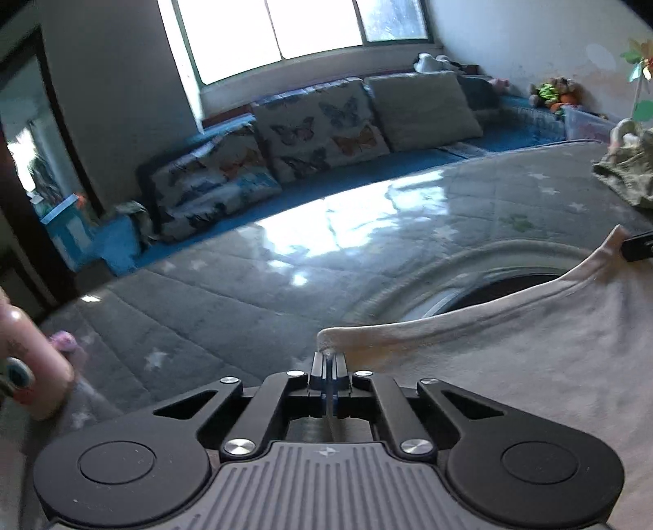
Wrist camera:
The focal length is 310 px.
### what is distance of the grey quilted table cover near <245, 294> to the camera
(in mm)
The grey quilted table cover near <245, 294> sits about 265 millimetres away.

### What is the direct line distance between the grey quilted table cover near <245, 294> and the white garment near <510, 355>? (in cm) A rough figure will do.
Just about 22 centimetres.

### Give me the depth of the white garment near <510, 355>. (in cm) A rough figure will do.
About 16 centimetres from the camera.

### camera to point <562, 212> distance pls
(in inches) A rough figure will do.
I'd estimate 10 inches.

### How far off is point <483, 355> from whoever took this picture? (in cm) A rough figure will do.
The camera is 16 centimetres from point <483, 355>.

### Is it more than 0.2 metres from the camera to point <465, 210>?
Yes.

